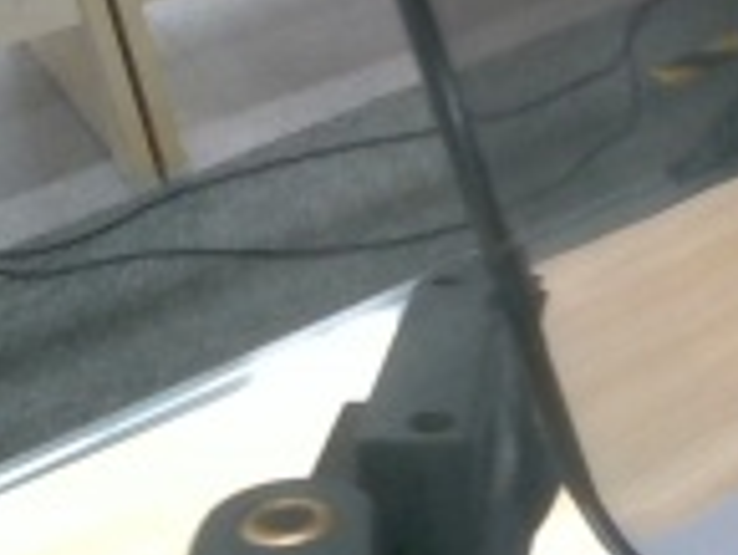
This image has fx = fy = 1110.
Query: What's the camera's distance to the surface at 17,440 (m)? Answer in JSON.
Result: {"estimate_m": 1.19}
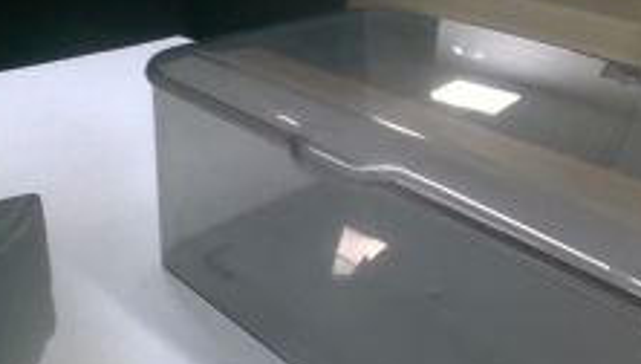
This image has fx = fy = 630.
Query: What's the camera's distance to the surface at 82,174 (m)? Answer in JSON.
Result: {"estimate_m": 0.37}
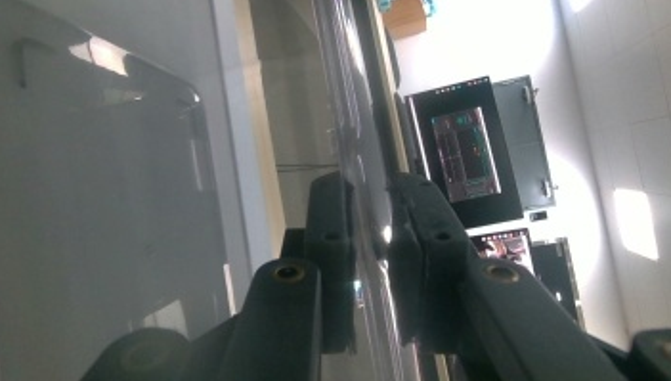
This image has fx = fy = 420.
Query: What's the camera's distance to the surface at 578,18 (m)? Answer in JSON.
Result: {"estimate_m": 3.68}
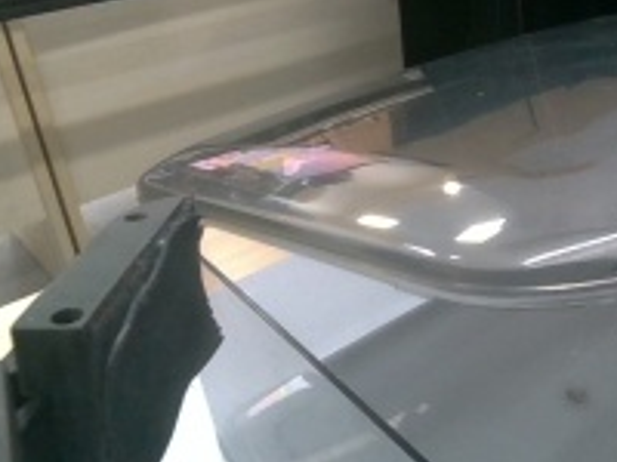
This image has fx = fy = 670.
Query: What's the camera's distance to the surface at 106,32 (m)? Answer in JSON.
Result: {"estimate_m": 1.35}
